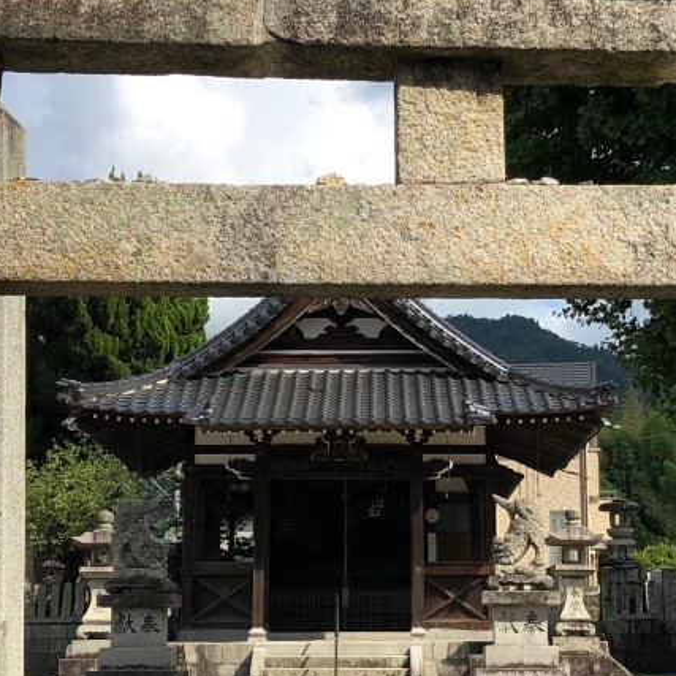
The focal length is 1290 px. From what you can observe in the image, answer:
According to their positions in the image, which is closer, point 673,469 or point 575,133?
point 575,133

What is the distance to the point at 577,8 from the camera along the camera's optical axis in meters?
4.51

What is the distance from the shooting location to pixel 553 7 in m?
4.51

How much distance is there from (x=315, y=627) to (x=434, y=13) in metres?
21.6

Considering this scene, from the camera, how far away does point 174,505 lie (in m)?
42.4

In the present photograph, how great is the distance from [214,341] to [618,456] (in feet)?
117

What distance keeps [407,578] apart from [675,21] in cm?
2238

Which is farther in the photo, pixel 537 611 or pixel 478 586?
pixel 478 586

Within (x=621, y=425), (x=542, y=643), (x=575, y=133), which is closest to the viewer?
(x=575, y=133)

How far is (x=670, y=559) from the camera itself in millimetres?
41816

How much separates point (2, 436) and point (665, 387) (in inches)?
340

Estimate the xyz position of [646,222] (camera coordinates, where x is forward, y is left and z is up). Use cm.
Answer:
(423, -102, 38)

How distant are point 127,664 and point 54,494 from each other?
13071mm

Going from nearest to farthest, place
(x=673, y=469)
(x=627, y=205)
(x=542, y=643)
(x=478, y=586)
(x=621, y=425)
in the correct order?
(x=627, y=205) → (x=542, y=643) → (x=478, y=586) → (x=673, y=469) → (x=621, y=425)

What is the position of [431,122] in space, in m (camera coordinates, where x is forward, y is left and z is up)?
(4.56, -0.33, 0.76)

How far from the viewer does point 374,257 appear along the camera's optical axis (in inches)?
167

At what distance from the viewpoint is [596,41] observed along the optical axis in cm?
450

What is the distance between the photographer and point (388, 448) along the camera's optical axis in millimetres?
24829

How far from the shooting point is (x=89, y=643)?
23096 millimetres

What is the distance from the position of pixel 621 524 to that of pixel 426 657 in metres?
19.7

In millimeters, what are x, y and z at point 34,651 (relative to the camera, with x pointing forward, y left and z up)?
(28974, 6783, -7021)

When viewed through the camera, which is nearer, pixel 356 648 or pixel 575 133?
pixel 575 133

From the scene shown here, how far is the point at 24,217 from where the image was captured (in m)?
4.29
